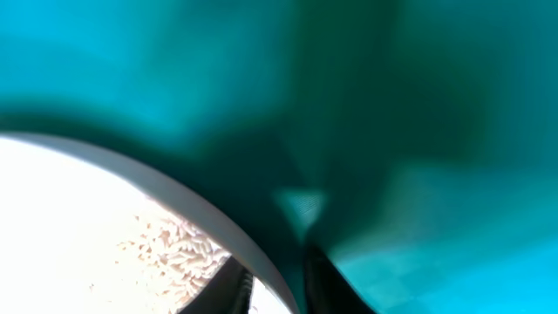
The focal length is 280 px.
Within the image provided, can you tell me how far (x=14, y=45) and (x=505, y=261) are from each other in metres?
0.157

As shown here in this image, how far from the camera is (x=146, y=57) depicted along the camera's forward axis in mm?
75

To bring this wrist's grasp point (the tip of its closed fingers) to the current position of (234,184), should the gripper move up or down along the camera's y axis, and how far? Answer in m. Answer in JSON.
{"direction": "up", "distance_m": 0.025}

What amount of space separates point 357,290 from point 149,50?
0.332 feet

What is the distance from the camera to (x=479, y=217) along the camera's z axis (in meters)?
0.078

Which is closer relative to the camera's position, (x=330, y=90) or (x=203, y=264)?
(x=330, y=90)

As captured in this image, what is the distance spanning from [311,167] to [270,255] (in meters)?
0.037

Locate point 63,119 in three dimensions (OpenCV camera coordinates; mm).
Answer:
(-66, -12, 86)

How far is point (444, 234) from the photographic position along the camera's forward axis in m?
0.083

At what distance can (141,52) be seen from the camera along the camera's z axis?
0.075m

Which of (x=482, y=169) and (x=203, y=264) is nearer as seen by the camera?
(x=482, y=169)

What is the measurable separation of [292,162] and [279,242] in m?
0.030

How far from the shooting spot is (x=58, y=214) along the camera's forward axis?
0.309ft

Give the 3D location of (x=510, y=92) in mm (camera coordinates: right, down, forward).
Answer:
(52, -15, 63)

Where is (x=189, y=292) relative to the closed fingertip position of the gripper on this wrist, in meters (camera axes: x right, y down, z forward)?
(-0.030, 0.013, 0.003)

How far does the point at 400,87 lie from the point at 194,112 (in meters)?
0.054

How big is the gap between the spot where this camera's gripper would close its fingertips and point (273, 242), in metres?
0.005

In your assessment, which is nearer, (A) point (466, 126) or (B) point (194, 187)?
(A) point (466, 126)

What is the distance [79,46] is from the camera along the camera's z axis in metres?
0.077

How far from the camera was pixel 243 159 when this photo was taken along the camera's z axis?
84 millimetres

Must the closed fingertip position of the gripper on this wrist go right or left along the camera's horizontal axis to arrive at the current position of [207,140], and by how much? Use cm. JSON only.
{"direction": "left", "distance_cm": 2.0}

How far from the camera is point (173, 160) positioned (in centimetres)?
8.7

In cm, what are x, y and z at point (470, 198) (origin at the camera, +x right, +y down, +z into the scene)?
(5.2, 1.1, 7.6)

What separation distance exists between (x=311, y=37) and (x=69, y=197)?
3.51 inches

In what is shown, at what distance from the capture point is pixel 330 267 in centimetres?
7.5
